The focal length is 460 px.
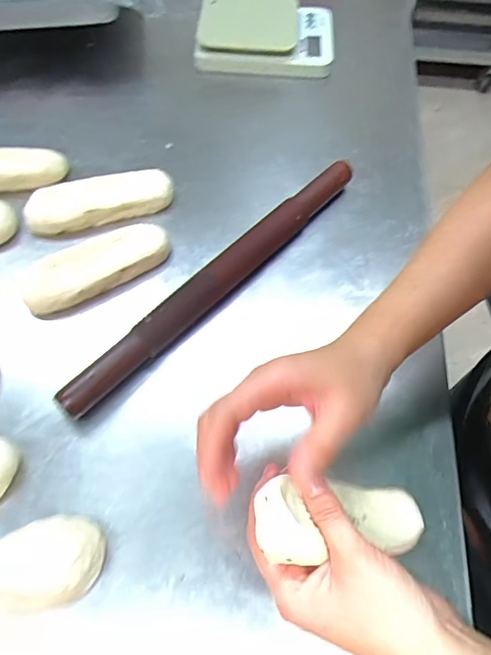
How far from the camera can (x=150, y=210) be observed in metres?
0.526

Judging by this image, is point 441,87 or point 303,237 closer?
point 303,237

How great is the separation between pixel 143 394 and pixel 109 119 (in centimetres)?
41.5

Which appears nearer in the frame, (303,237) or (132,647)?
(132,647)

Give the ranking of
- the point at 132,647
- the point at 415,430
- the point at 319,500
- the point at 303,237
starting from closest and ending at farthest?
1. the point at 319,500
2. the point at 132,647
3. the point at 415,430
4. the point at 303,237

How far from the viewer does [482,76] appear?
200.1cm

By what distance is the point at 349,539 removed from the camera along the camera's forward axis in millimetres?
255

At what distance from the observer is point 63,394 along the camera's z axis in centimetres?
39.3

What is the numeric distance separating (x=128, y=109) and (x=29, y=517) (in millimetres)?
531

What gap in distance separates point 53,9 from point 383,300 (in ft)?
2.140

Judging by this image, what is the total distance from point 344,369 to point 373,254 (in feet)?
0.801

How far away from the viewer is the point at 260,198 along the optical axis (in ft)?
1.778

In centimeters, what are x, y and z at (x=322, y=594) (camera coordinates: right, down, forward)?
(4.2, 14.5, 25.1)

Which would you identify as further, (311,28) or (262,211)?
(311,28)

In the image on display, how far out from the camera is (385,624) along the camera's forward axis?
0.234 m

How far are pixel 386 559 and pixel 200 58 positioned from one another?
2.238 feet

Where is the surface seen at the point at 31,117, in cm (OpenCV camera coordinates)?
(-28.2, -27.7, 60.9)

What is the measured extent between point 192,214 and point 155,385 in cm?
21.2

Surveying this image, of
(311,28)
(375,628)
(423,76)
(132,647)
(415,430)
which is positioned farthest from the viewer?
(423,76)

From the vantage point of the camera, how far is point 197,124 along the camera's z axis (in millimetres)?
636

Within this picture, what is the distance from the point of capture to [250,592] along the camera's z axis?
1.158 feet

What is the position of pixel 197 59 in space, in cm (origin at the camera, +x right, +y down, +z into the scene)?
(-7.1, -39.4, 67.8)

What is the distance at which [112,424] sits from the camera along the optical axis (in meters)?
0.397
